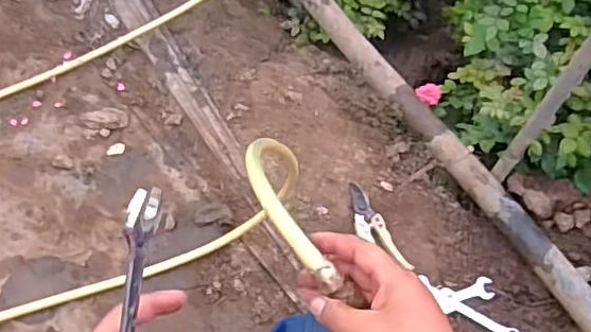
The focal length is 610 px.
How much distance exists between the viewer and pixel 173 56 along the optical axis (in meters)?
1.185

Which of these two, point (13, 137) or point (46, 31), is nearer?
point (13, 137)

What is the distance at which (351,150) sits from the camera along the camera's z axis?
44.52 inches

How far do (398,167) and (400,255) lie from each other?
0.605ft

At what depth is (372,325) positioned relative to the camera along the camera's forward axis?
408 millimetres

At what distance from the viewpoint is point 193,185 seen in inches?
42.35

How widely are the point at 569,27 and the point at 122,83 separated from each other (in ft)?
2.724

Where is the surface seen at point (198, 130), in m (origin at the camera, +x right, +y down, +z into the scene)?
(-0.178, -0.065, 1.121)

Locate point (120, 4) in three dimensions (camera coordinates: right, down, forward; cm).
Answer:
(-36.2, -33.4, 124.0)

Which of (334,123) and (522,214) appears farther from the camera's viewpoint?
(334,123)

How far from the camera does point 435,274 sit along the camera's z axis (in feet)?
3.308

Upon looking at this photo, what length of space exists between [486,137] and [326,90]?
1.032ft

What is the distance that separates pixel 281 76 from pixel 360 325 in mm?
851

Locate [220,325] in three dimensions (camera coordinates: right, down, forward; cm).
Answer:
(-11.7, 24.5, 95.7)

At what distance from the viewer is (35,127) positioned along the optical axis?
109.0 cm

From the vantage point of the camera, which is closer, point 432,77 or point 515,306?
point 515,306

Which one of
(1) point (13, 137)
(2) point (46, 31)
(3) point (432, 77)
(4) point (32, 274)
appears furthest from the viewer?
(3) point (432, 77)

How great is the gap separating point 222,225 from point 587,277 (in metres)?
0.591

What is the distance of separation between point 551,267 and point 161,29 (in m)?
0.824

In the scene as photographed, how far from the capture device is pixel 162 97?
1154mm

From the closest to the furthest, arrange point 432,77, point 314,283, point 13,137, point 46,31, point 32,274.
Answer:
point 314,283
point 32,274
point 13,137
point 46,31
point 432,77

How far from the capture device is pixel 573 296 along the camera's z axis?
0.947 metres

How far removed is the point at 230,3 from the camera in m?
1.295
